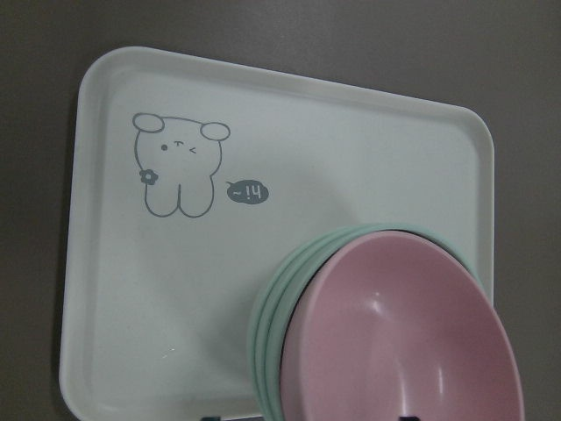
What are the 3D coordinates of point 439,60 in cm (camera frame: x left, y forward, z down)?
(-13.0, 33.3, -12.5)

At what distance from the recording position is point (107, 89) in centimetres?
24.1

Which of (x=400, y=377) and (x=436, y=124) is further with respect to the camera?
(x=436, y=124)

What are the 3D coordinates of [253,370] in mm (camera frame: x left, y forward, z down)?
(15, 226, 87)

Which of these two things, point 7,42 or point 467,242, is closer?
point 7,42

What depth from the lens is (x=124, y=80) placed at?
246 millimetres

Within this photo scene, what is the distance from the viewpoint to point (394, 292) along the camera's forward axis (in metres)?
0.25

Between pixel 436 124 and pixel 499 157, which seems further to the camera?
pixel 499 157

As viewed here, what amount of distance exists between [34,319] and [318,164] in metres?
0.20

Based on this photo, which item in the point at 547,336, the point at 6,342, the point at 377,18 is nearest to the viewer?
the point at 6,342

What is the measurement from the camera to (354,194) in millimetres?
298

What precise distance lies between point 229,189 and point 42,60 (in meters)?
0.13

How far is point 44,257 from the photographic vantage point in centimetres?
22.8

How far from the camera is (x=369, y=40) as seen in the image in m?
0.31

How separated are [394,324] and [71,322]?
0.630 feet

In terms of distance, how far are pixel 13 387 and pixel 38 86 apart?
6.58 inches

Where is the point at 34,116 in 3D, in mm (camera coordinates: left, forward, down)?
(139, 229, -55)

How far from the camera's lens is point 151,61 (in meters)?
0.25

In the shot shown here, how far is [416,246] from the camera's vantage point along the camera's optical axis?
0.23m

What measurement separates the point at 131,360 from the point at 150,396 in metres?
0.03

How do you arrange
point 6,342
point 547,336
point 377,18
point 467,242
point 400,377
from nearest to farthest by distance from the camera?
point 6,342, point 400,377, point 377,18, point 467,242, point 547,336

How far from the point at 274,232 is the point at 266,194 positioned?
0.03 metres

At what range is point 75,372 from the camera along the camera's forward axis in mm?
225
